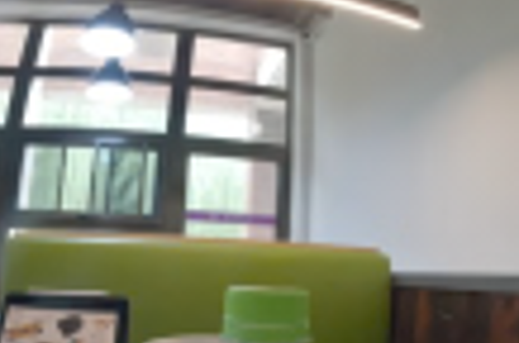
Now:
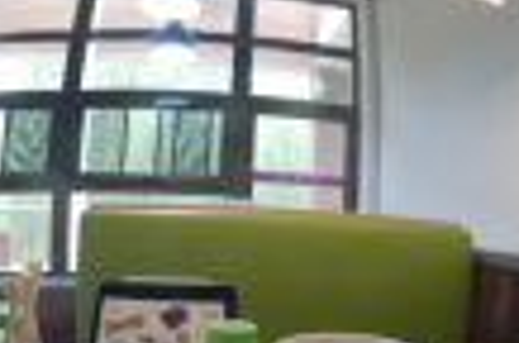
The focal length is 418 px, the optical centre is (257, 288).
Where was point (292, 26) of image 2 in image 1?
[230, 66]
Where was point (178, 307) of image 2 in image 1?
[74, 316]
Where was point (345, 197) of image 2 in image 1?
[276, 235]
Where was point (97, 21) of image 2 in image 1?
[44, 58]
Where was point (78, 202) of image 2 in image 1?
[12, 234]
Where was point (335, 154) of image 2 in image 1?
[268, 193]
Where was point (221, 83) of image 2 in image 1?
[159, 122]
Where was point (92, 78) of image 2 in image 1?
[36, 115]
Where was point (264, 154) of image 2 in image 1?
[198, 194]
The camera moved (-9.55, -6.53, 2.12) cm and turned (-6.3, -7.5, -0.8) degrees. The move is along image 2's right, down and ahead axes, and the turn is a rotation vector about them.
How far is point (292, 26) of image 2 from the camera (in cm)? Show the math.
In image 1: (230, 66)
Lens distortion: too large to triangulate
Estimated depth ≈ 296.5 cm
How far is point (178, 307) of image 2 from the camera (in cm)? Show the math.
In image 1: (74, 316)
Lens distortion: too large to triangulate
Estimated depth ≈ 69.7 cm
